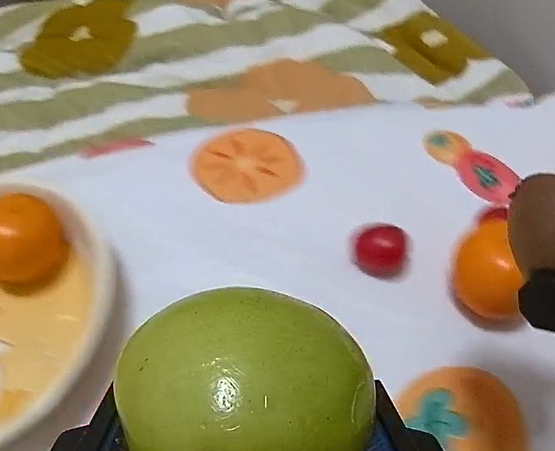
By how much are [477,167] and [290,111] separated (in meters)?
0.379

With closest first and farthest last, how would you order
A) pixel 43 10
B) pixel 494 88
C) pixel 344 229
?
1. pixel 344 229
2. pixel 494 88
3. pixel 43 10

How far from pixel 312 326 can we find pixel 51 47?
0.949 meters

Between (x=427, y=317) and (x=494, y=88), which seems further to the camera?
(x=494, y=88)

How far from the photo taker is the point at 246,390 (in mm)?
76

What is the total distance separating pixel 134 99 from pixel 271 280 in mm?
543

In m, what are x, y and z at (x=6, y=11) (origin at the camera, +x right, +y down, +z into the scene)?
(-0.627, -0.527, 0.901)

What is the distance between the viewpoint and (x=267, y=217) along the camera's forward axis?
0.319m

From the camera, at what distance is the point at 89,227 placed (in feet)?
0.866

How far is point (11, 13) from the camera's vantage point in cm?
89.6

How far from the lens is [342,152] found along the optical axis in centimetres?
36.7

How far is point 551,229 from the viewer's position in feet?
0.443

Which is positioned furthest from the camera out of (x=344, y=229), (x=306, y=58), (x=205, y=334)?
(x=306, y=58)

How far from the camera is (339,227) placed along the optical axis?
1.034ft

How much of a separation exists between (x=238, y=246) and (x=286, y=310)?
21.0 centimetres

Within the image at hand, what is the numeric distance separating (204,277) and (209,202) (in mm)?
63

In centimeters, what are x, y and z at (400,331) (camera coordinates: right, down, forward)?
(7.2, 6.1, 26.3)

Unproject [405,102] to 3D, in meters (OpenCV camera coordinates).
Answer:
(0.205, -0.198, 0.721)

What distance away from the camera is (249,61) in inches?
30.43

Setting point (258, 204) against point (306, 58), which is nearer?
point (258, 204)

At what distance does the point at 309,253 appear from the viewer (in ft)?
0.983

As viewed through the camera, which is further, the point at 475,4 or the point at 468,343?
the point at 475,4

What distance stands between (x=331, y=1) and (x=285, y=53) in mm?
298
